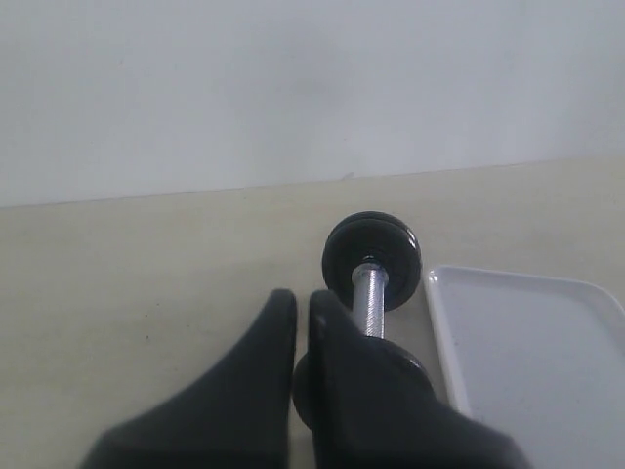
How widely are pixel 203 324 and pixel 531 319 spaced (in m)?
0.306

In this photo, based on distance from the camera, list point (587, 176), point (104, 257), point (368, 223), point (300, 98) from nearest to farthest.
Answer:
point (368, 223), point (104, 257), point (300, 98), point (587, 176)

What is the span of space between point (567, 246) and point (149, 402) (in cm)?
48.7

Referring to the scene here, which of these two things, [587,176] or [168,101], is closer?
[168,101]

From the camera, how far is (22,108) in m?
0.544

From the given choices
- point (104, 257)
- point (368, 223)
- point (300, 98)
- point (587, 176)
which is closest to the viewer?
point (368, 223)

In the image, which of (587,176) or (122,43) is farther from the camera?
(587,176)

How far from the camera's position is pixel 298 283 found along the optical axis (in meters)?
0.488

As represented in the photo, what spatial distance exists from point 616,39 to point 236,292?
0.677m

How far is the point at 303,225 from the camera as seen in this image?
1.958ft

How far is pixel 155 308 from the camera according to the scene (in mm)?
447

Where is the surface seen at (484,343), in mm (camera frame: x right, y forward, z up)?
(154, 427, -115)

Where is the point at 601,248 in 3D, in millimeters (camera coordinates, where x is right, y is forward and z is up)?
(344, 575, -42)

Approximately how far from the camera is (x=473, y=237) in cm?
58.5

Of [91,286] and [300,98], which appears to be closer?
[91,286]

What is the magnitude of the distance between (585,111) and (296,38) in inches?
19.73

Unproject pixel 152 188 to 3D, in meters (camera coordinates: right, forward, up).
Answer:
(-0.210, 0.641, 0.033)

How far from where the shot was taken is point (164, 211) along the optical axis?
0.615 m

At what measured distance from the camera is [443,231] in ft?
1.958

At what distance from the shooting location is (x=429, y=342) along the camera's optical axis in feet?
1.397

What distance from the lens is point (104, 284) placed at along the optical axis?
475 millimetres

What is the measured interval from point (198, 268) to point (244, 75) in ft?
0.814

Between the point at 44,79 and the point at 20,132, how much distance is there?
0.070 meters
